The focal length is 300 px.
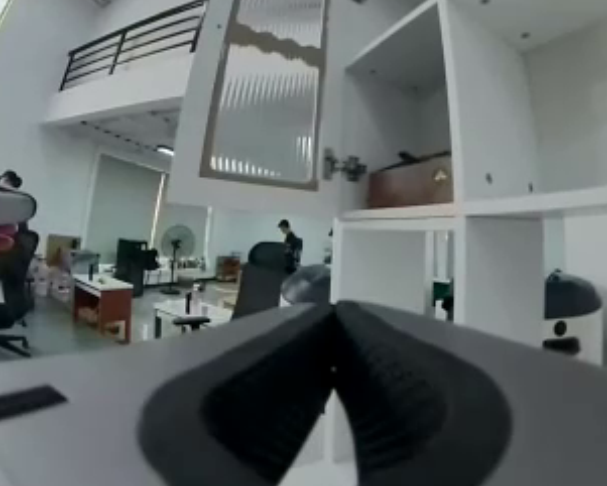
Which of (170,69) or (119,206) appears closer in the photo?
(170,69)

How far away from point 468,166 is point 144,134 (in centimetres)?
520.2

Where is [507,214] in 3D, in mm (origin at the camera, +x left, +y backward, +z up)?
(-223, -294, 20)

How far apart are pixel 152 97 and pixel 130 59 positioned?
93.3 centimetres

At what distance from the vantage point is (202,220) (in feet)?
20.763

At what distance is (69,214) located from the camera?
4.611m

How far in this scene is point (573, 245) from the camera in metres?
1.240

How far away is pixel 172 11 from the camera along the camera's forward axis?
2.764 m

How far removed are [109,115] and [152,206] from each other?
9.193 feet

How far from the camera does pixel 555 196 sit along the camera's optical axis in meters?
0.223

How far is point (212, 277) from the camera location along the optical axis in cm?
635.6

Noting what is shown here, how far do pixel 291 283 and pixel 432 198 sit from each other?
3.028 feet

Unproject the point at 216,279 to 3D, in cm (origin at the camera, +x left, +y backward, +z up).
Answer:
(175.7, -634.9, -77.1)

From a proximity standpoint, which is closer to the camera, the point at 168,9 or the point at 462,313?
the point at 462,313

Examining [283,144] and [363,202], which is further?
[363,202]

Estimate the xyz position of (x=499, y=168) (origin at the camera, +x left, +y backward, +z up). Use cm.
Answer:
(-26.1, -34.8, 8.7)

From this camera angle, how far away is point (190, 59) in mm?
2465

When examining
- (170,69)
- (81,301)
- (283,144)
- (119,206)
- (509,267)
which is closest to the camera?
(509,267)

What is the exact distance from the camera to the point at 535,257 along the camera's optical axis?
394 mm

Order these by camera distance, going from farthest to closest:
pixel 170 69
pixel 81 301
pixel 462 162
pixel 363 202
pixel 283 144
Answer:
pixel 81 301, pixel 170 69, pixel 363 202, pixel 283 144, pixel 462 162

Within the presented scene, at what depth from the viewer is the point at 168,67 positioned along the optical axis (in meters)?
2.589

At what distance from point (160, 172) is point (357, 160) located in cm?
617.6

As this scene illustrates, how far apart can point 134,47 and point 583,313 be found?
4.612m
